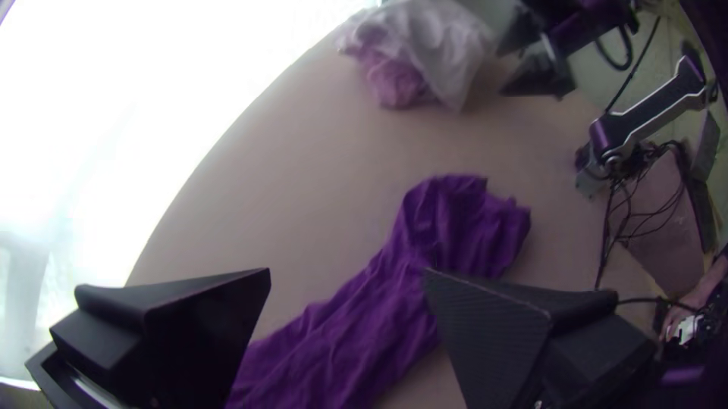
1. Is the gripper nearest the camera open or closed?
The gripper is open, with its two fingers spread apart.
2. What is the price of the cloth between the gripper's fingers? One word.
Unknown
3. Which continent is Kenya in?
Africa
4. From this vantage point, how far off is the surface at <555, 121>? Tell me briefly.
The surface at <555, 121> sits about 39.5 centimetres away.
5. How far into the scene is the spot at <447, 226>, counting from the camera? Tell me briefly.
Its depth is about 29.4 centimetres.
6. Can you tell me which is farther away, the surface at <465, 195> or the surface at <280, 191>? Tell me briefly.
the surface at <280, 191>
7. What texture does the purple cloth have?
The purple cloth looks wrinkled, with many creases and folds.
